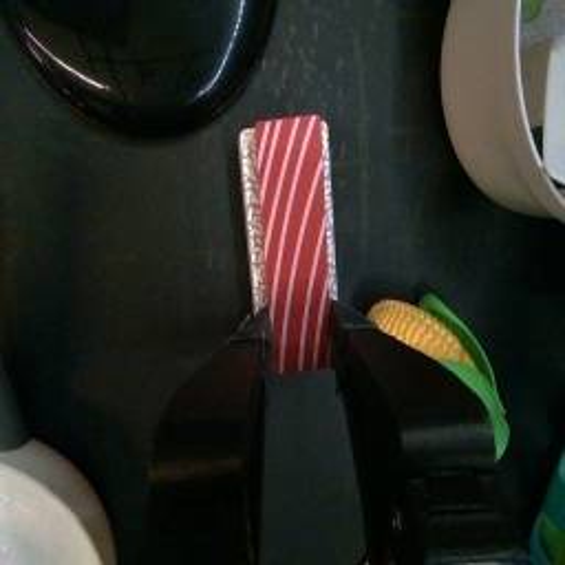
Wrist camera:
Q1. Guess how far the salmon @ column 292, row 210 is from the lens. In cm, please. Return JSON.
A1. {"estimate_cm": 13.3}

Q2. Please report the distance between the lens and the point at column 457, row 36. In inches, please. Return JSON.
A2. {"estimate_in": 5.2}

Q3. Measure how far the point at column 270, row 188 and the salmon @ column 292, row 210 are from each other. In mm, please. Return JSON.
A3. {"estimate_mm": 11}

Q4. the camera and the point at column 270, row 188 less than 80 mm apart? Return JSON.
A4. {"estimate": false}

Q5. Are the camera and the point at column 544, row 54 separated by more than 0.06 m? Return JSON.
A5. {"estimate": true}

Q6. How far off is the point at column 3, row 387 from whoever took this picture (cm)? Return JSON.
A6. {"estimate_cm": 13.0}

